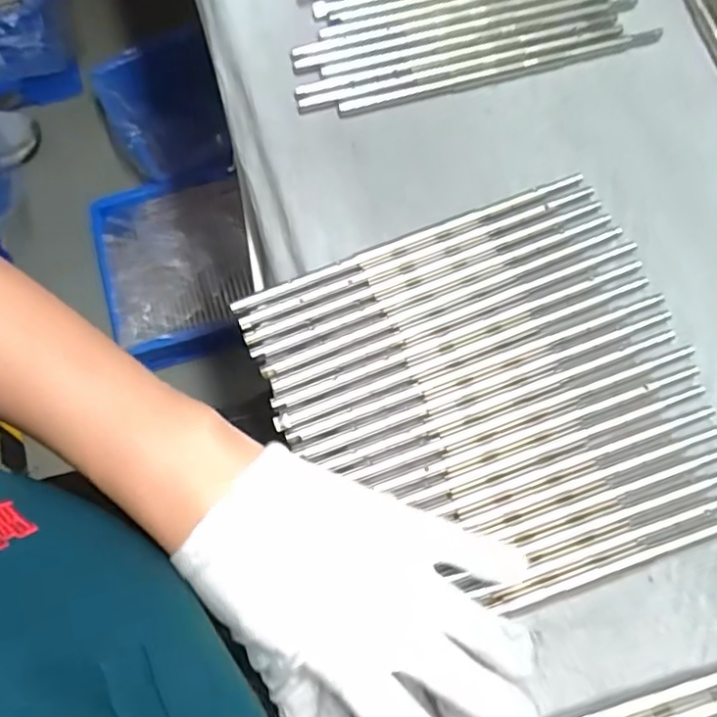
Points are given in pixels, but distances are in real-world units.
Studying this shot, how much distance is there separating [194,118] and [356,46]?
0.916 metres

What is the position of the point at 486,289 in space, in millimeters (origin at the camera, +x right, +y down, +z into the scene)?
(69, -37, 342)

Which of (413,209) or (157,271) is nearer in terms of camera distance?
(413,209)

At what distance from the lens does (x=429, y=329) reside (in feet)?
1.102

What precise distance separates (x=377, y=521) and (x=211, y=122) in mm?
1137

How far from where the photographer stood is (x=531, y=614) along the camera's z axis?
0.954 ft

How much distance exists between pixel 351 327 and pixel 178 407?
0.370 ft

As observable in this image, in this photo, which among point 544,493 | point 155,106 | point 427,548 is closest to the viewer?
point 427,548

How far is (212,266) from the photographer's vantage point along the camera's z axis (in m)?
1.023

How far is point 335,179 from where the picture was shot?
0.369 metres

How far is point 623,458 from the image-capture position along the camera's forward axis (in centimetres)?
31.3

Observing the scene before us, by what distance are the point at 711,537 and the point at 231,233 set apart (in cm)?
85.7

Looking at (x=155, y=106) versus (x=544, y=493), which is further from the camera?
(x=155, y=106)

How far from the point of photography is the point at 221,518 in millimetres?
240

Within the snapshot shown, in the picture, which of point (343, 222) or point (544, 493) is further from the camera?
point (343, 222)

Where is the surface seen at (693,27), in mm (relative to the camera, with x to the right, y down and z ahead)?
(212, -209, 399)

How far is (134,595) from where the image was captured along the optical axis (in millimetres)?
222

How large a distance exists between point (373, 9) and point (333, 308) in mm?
208

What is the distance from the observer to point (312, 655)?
24.8 centimetres

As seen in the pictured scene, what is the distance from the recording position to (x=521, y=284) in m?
0.344

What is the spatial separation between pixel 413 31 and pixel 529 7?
0.078 meters

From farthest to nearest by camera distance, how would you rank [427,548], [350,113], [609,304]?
[350,113], [609,304], [427,548]

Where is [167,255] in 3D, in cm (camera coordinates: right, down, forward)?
(-31.3, -16.9, 103.0)
